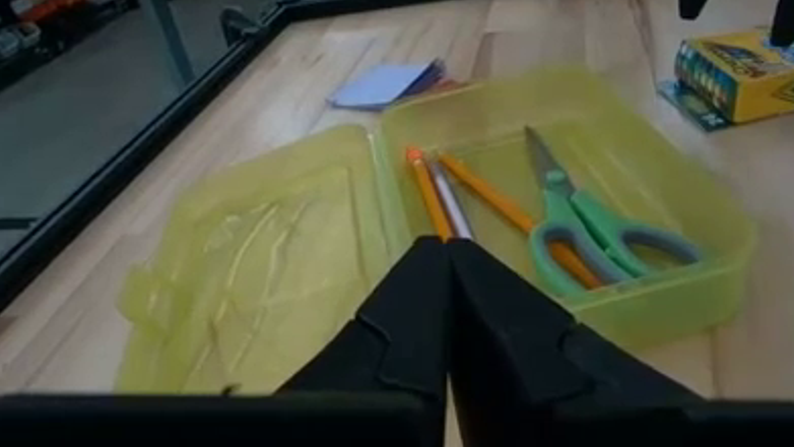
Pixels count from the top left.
The approach depth from the fingertips to the yellow case seen at [675, 181] is about 20.6 cm.
Laterally, the yellow case seen at [675, 181] lies away from the gripper tips by 12.9 cm right.
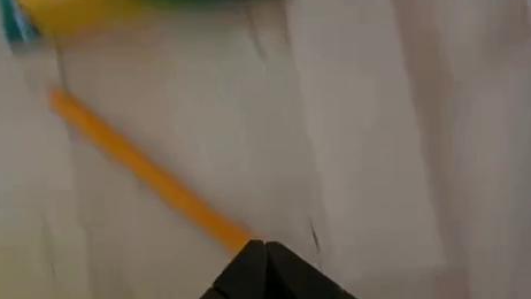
The approach depth from the fingertips to the orange pencil seen at [147, 170] is about 3.6 cm.
Laterally, the orange pencil seen at [147, 170] lies away from the gripper tips by 4.3 cm left.
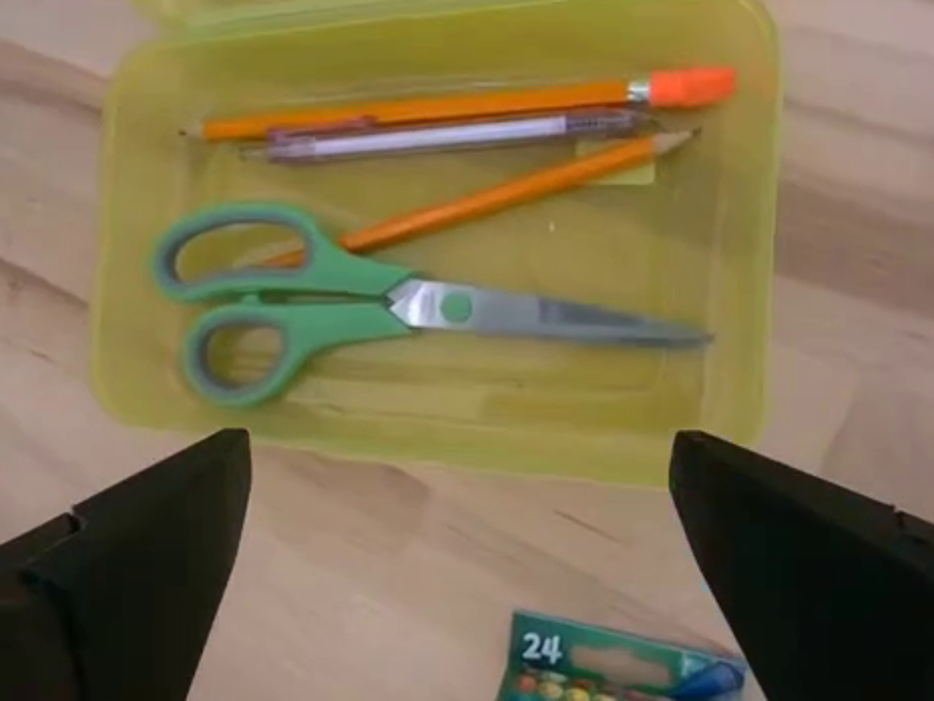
The approach depth from the fingertips to the purple pen seen at [452, 139] is about 14.2 cm.
Laterally, the yellow case seen at [432, 242] lies away from the gripper tips by 0.2 cm left.
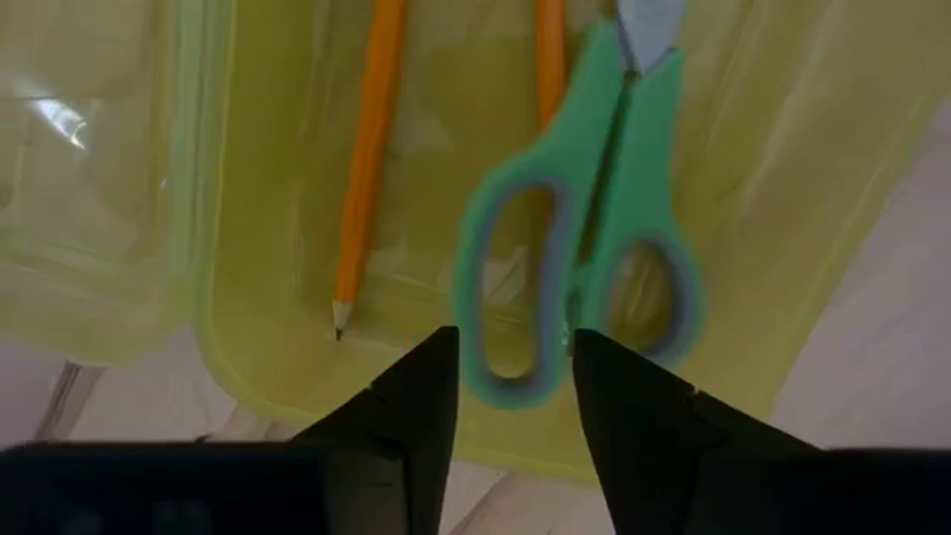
The approach depth from the fingertips to the green-handled scissors seen at [587, 253] is about 1.2 cm.
Laterally, the green-handled scissors seen at [587, 253] lies away from the gripper tips by 1.6 cm right.
